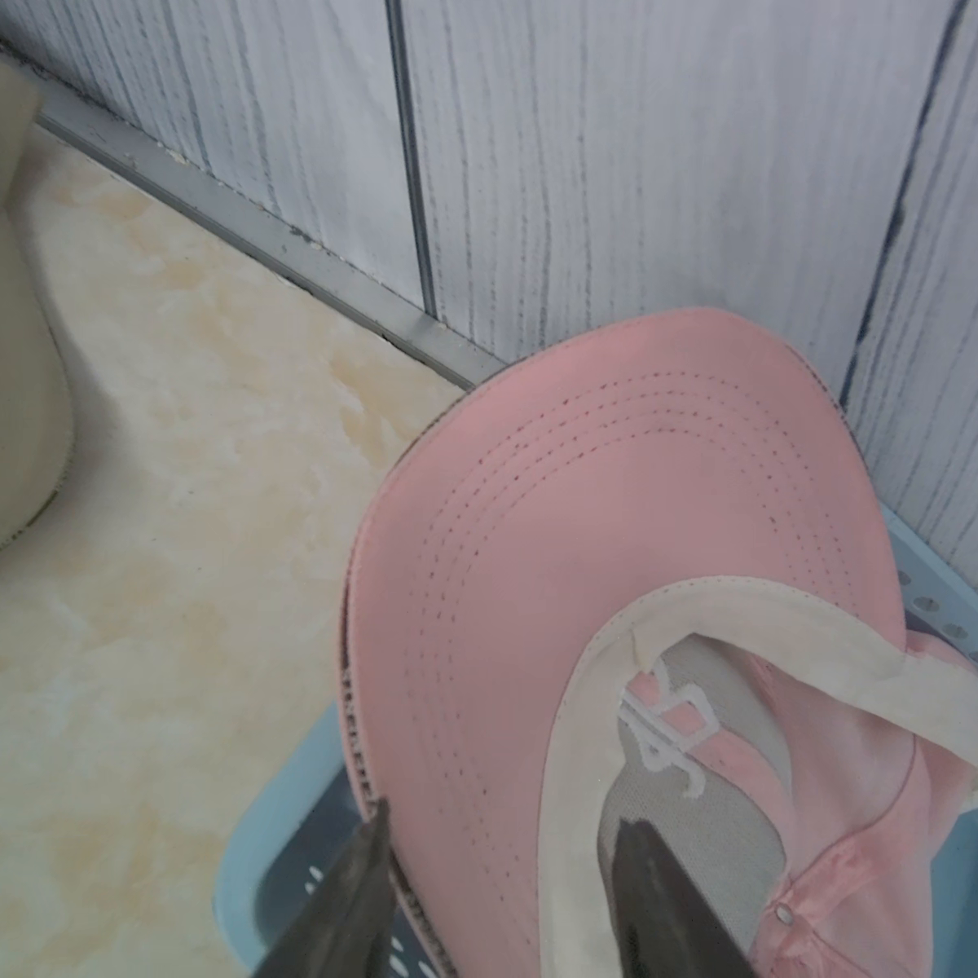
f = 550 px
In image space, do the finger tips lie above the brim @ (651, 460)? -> No.
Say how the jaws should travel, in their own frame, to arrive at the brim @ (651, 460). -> 1.5 inches to the right, 1.4 inches up and 3.0 inches forward in the gripper frame.
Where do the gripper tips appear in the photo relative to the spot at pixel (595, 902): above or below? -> In the photo, the gripper tips are above the spot at pixel (595, 902).
